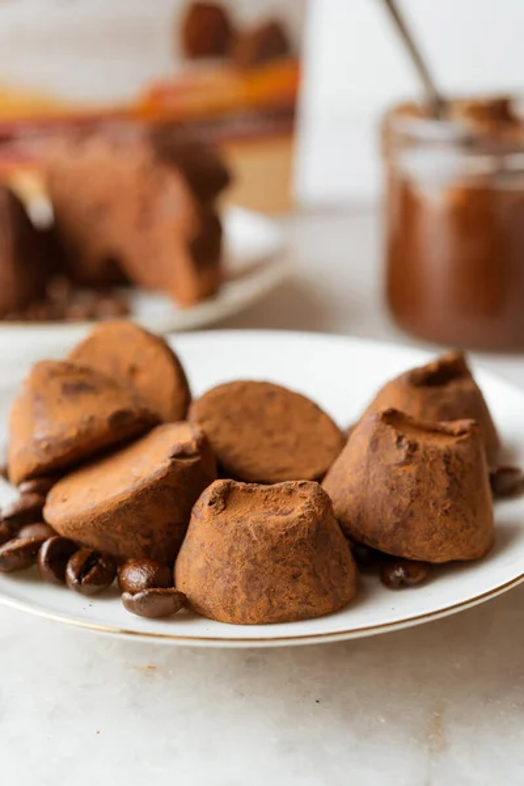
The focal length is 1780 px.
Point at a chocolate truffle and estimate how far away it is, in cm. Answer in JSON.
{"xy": [265, 554], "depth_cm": 29.6}
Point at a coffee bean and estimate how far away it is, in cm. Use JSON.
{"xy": [153, 603], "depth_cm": 29.5}
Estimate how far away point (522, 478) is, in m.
0.340
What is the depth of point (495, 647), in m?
0.317
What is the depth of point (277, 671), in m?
0.309
